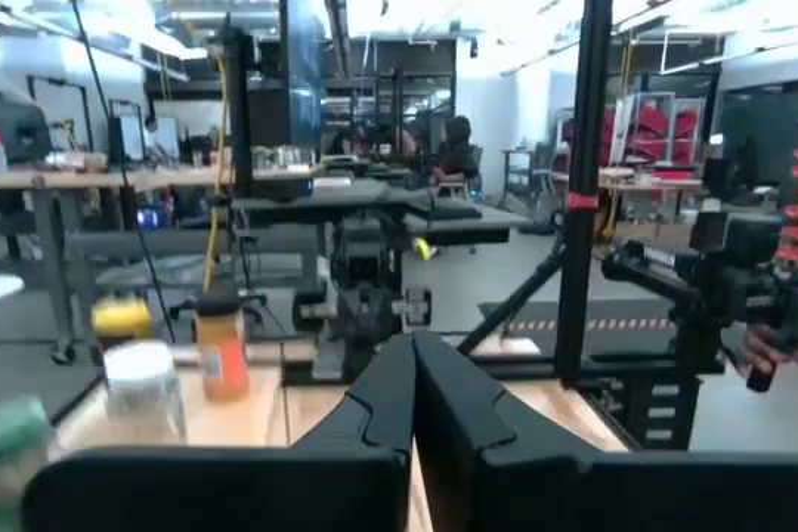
Which edge of the image, right or left, should be trimmed inward to remove the white lid @ (139,361) while keeping the green lid @ (5,429)?
a) left
b) right
Answer:
b) right
Which side of the green lid @ (5,429) would you tap to send it toward the middle of the picture, left or right?
a) left
b) right
Answer:
a) left
